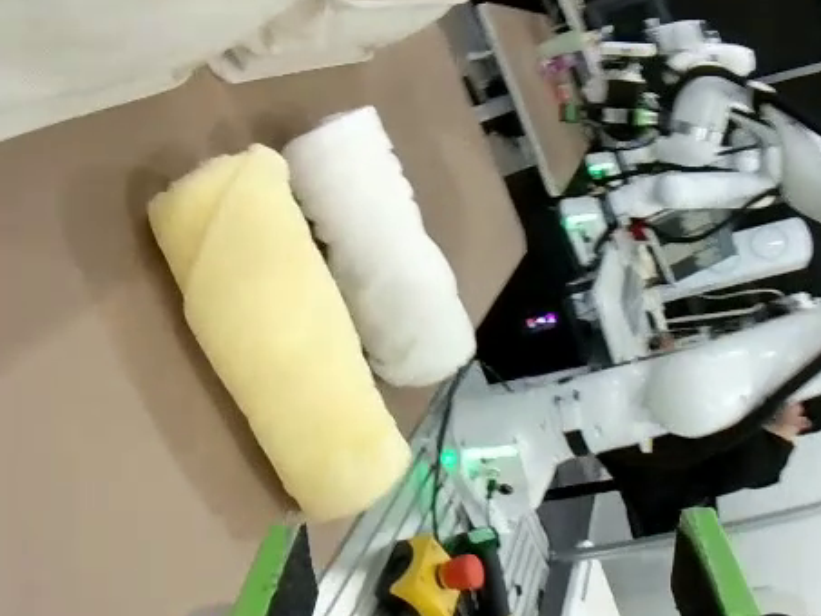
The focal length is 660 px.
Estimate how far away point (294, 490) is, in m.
0.37
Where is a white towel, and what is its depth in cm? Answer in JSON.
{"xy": [379, 249], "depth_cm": 45.9}
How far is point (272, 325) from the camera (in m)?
0.34
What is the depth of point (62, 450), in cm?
25.7
